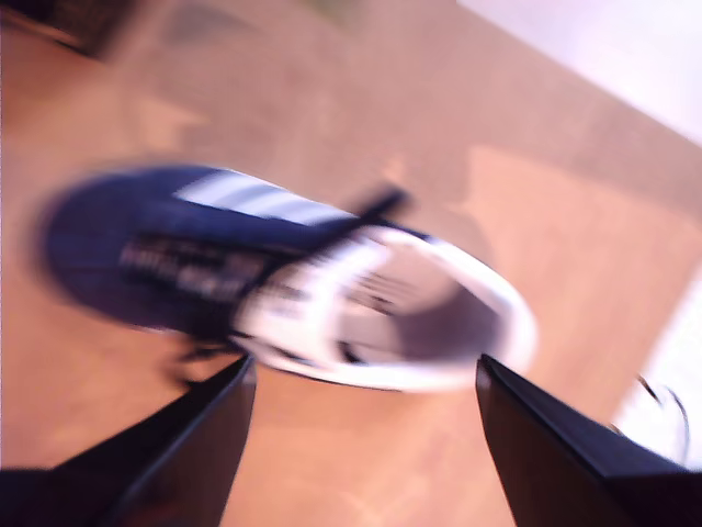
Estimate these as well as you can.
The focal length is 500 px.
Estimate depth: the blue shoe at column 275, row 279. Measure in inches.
8.5
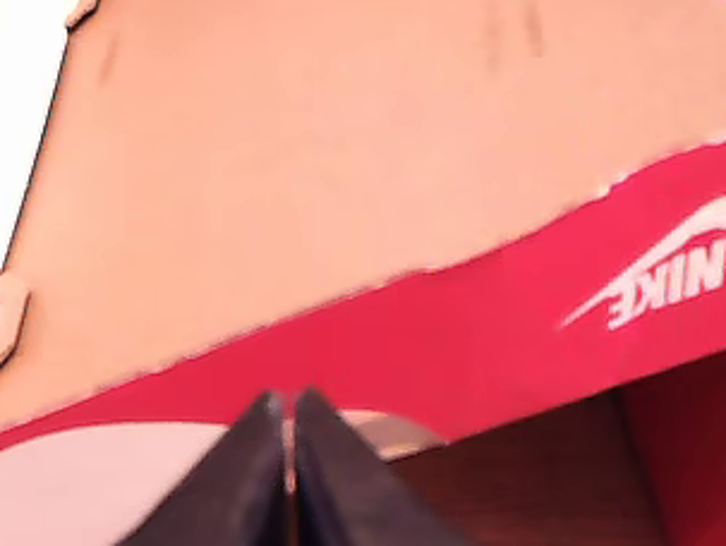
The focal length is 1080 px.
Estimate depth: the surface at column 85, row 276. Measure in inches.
11.1
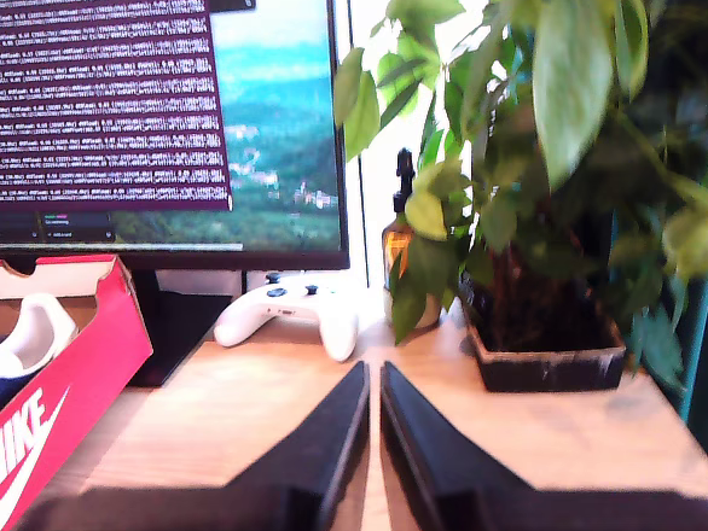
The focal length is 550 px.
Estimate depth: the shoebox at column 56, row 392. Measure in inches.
16.5
